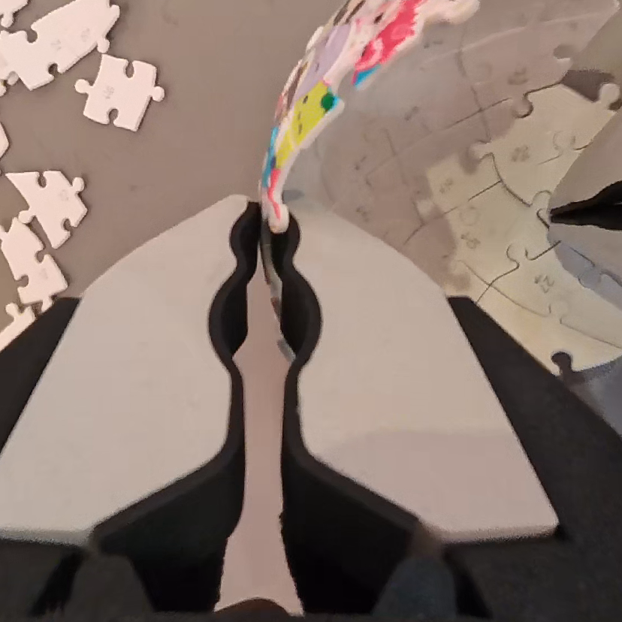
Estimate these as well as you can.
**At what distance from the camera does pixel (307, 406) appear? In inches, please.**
3.1 in.

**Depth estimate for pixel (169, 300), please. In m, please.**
0.093 m.

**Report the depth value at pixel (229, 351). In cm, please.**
10.3 cm.

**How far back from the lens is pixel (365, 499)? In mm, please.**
69 mm.

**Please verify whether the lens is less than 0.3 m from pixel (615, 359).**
Yes.

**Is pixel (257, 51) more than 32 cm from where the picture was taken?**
No.

